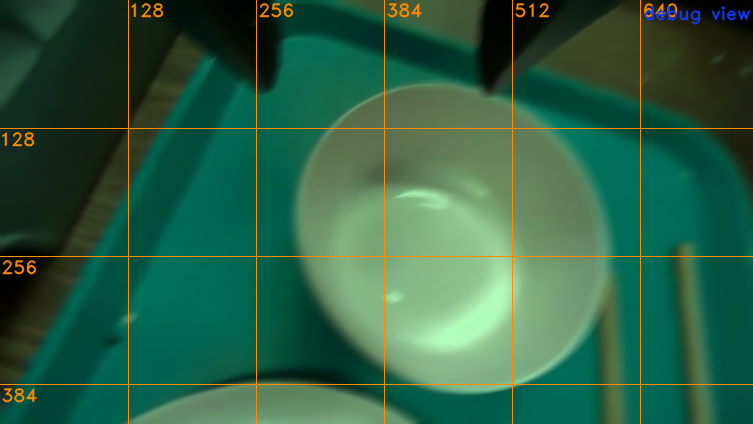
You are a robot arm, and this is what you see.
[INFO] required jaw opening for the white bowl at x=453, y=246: 12 cm
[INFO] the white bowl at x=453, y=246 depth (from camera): 18 cm
